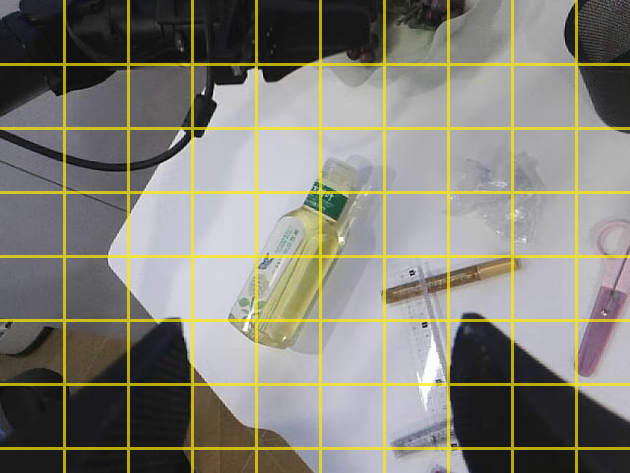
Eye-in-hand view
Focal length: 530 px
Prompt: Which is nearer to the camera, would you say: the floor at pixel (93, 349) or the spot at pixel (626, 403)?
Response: The spot at pixel (626, 403)

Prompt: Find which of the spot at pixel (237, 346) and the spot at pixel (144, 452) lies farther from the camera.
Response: The spot at pixel (237, 346)

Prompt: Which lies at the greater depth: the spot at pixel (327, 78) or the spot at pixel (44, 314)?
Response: The spot at pixel (44, 314)

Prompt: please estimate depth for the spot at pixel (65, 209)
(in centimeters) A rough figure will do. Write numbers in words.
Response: One hundred twenty-four centimetres

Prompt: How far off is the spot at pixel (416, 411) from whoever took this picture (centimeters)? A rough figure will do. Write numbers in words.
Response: Forty-seven centimetres

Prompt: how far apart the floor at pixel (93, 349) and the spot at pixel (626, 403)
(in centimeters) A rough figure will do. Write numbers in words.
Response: Two hundred eleven centimetres

